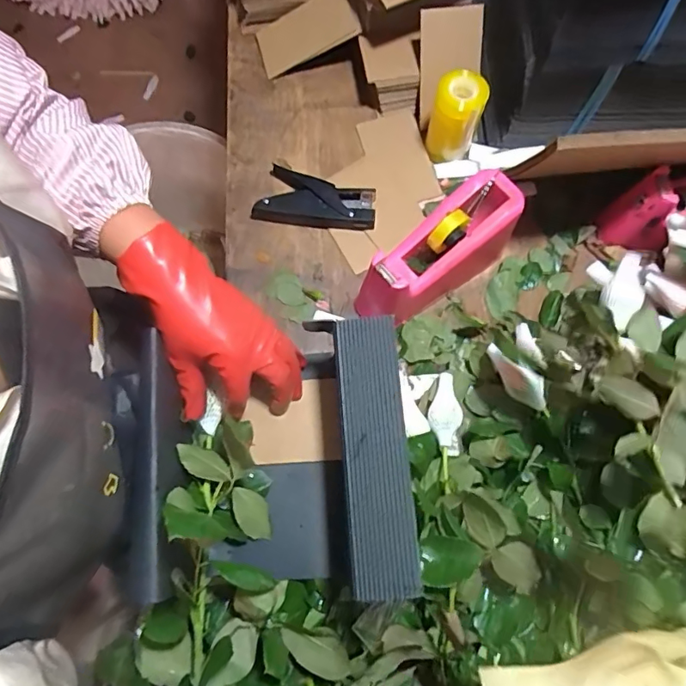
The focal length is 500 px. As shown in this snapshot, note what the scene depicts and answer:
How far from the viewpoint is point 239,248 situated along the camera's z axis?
2.131ft

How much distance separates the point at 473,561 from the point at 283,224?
1.487 ft

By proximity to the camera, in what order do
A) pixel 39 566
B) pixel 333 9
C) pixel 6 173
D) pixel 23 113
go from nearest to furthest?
pixel 39 566, pixel 6 173, pixel 23 113, pixel 333 9

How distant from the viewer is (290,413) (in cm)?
49.9

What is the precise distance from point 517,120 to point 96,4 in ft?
6.360

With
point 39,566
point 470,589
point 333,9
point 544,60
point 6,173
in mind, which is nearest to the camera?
point 39,566

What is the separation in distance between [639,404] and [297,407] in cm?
29.8

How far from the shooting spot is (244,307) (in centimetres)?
45.3

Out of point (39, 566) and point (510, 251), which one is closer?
point (39, 566)

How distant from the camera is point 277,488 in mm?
471

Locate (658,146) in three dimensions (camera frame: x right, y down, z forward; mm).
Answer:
(306, -190, 483)

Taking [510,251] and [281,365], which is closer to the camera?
[281,365]

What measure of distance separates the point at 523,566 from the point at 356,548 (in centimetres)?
18.2

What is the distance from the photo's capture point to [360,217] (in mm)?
638

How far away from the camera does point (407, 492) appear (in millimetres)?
379

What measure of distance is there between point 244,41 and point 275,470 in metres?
0.652

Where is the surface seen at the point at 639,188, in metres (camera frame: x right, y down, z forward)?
(0.343, -0.179, 0.579)

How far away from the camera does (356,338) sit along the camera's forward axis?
1.355 ft

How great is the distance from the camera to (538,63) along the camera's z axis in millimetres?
552

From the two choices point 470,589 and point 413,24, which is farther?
point 413,24

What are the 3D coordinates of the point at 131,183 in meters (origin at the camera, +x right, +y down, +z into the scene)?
(-0.180, -0.136, 0.425)

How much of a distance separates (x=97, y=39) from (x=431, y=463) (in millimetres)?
2187

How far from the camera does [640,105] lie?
615mm
